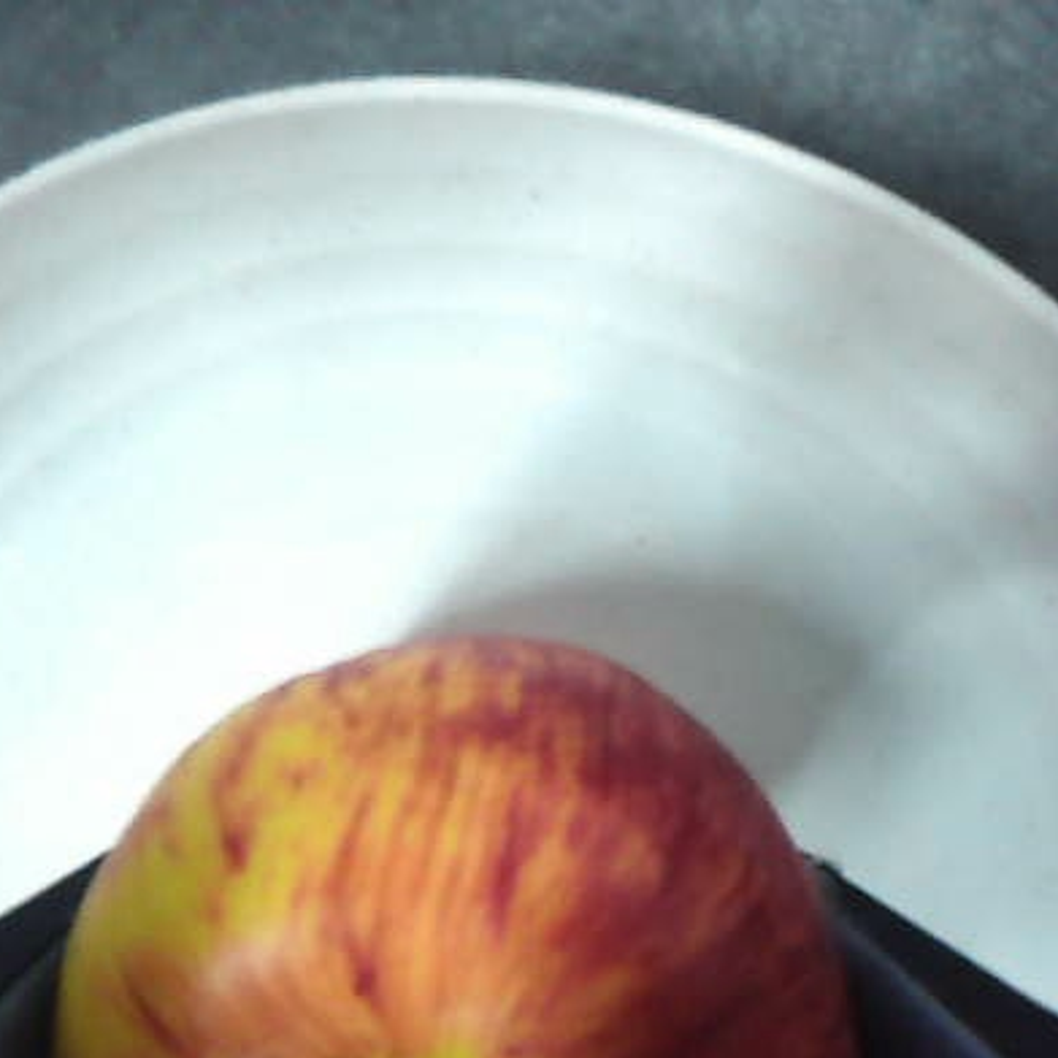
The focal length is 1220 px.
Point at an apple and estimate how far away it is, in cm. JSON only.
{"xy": [461, 921], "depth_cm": 8.4}
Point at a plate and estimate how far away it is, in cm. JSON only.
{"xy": [290, 380], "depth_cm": 14.4}
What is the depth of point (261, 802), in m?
0.09
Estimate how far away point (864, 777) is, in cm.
14.5
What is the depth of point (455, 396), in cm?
14.3
